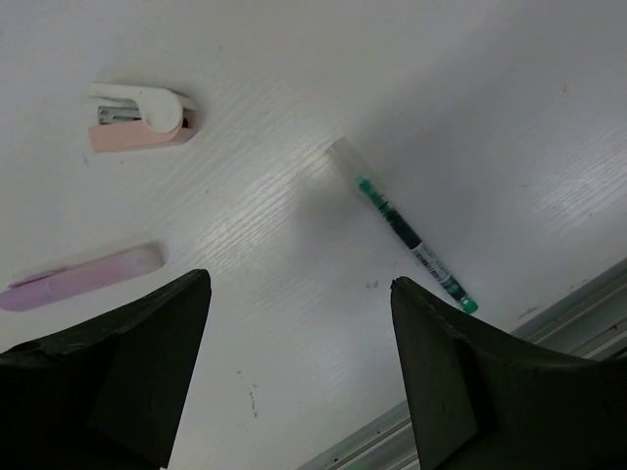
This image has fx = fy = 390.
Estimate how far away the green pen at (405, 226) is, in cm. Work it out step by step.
True span ≈ 14.3 cm
Edge pixels: (334, 144), (477, 309)
Span in pixels = sqrt((477 - 334)^2 + (309 - 144)^2) = 218 px
Depth = focal length * true span / span in pixels = 390 * 14.3 / 218 = 25.6 cm
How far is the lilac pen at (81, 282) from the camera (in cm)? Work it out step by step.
True span ≈ 1.9 cm
Edge pixels: (76, 266), (84, 292)
Span in pixels = sqrt((84 - 76)^2 + (292 - 266)^2) = 27 px
Depth = focal length * true span / span in pixels = 390 * 1.9 / 27 = 27.4 cm
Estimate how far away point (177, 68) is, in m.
0.24
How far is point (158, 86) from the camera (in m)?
0.24
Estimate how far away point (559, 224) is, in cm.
23.9
